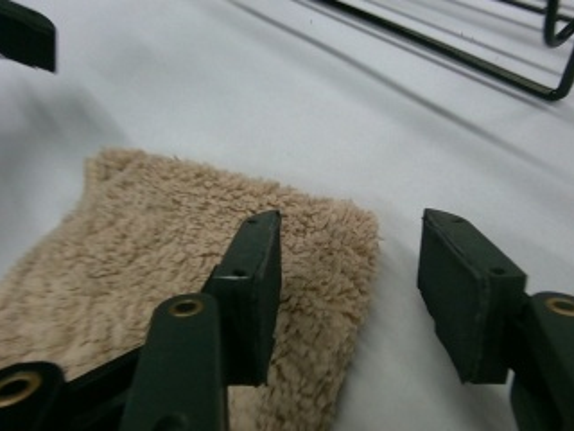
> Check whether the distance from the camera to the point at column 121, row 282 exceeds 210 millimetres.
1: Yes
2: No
2: No
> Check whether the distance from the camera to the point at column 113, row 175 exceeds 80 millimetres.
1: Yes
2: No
1: Yes
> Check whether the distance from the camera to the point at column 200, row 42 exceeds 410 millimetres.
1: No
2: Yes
1: No
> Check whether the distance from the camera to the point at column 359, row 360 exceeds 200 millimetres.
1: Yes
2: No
2: No
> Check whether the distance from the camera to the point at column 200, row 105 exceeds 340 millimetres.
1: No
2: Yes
1: No
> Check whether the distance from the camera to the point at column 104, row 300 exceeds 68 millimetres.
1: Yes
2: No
1: Yes
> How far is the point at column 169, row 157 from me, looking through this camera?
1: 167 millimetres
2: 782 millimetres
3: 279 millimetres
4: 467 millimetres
1: 167 millimetres
